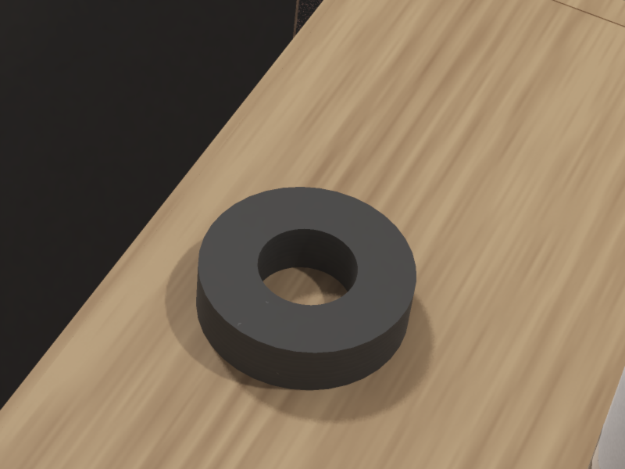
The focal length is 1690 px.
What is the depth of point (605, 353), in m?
0.548
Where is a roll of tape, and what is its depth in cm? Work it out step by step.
Pixel: (289, 328)
Edge pixels: (197, 267), (410, 309)
Apparent size = sqrt((410 - 197)^2 + (309 - 267)^2) = 217 px
Physical size: about 6.8 cm
Distance = focal length * physical size / apparent size = 1690 * 6.8 / 217 = 53.0 cm
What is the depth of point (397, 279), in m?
0.536
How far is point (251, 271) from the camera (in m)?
0.533
